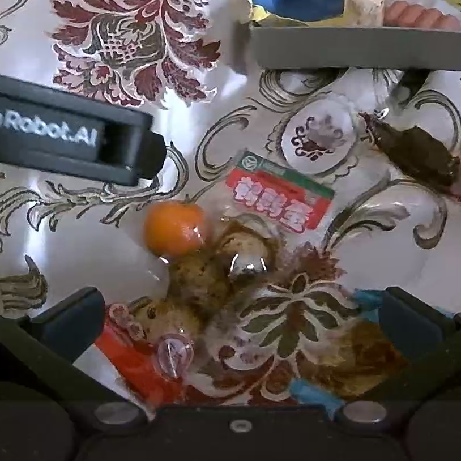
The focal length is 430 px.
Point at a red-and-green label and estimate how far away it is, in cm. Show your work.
Pixel: (282, 195)
Edges: (232, 168), (322, 217)
Size in pixels = √((322 - 232)² + (217 - 168)²) = 102 px
Physical size ≈ 6.0 cm
Distance = focal length × physical size / size in pixels = 430 × 6.0 / 102 = 25.3 cm
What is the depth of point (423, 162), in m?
0.22
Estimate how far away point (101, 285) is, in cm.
20.9
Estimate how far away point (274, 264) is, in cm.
22.0
